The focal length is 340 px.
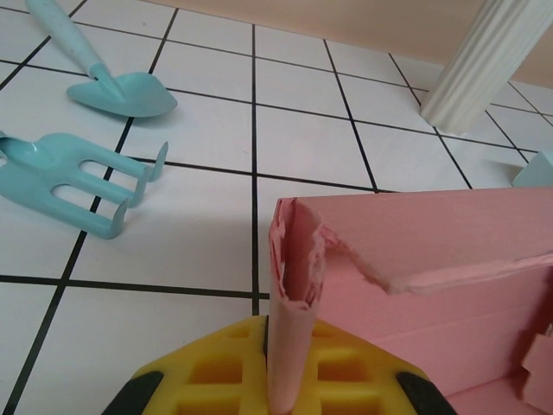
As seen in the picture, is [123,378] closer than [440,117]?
Yes

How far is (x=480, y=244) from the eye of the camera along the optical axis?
64 mm

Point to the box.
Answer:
[432, 295]

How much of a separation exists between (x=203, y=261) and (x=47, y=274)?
0.261ft

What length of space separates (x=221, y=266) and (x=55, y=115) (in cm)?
17.8

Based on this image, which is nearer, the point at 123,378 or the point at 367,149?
the point at 123,378

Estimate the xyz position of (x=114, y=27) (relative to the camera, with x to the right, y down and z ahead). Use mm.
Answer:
(-174, -198, 368)

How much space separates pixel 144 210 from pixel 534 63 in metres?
0.65

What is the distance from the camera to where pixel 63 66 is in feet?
0.98

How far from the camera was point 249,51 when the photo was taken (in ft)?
1.31

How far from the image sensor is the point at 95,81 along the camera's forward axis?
285mm

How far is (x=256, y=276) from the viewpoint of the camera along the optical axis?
0.20m

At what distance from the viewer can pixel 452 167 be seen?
0.33 m

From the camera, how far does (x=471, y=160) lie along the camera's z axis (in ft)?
1.12

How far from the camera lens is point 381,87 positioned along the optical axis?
40.9 centimetres

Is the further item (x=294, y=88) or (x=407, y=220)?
(x=294, y=88)

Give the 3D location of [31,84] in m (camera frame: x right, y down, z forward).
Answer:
(-0.196, -0.101, 0.273)

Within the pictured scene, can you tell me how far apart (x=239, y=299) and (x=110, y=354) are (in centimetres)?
6.7
